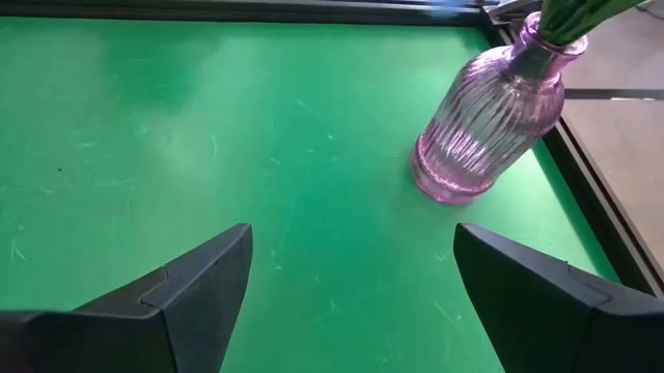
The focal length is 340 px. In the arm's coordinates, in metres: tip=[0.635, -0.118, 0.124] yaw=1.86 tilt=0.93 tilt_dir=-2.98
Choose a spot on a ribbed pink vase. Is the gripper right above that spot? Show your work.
Ribbed pink vase: pixel (488, 123)
Spot straight below the gripper: (315, 309)
Gap right in the image ~ 0.082 m
Gap up in the image ~ 0.086 m
Image right, in the arm's axes = (cos(yaw), sin(yaw)) = (cos(1.86), sin(1.86)) = (-0.285, 0.958)
Image up, in the arm's axes = (-sin(yaw), cos(yaw)) = (-0.958, -0.285)
Move = gap right * image right + gap up * image up = 0.082 * (-0.285, 0.958) + 0.086 * (-0.958, -0.285) = (-0.106, 0.054) m
New position = tip + move = (0.635, -0.118) + (-0.106, 0.054) = (0.529, -0.064) m
Length of the move = sqrt((-0.106)**2 + 0.054**2) = 0.119 m
Lined up (within 0.02 m)? 0.119 >= 0.02, so no
